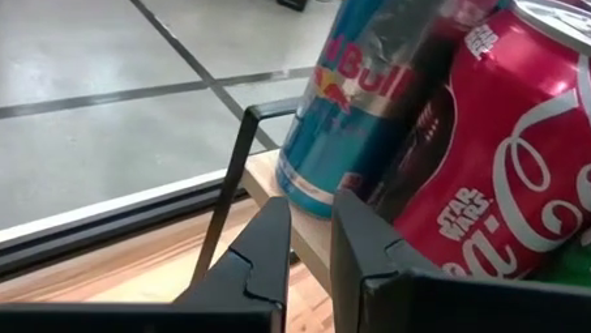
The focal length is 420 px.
Is the gap between the camera and the blue Red Bull can at pixel (x=385, y=48) smaller than 30 centimeters? Write 1 for yes and 0 for no.
Answer:
1
If you measured from the camera, would the red Coca-Cola can at pixel (x=530, y=153) or the surface at (x=420, y=52) be closer?
Answer:
red Coca-Cola can at pixel (x=530, y=153)
Quick one: the surface at (x=0, y=67) or the surface at (x=272, y=302), which is farther out from the camera?
Answer:
surface at (x=0, y=67)
How far into the scene is the surface at (x=138, y=165), counting from the camera, in cm? Just the number.
Answer:
155.0
Give the depth of the surface at (x=218, y=34) relative to the camera. Answer in cm. Just the number.
Answer:
259.4
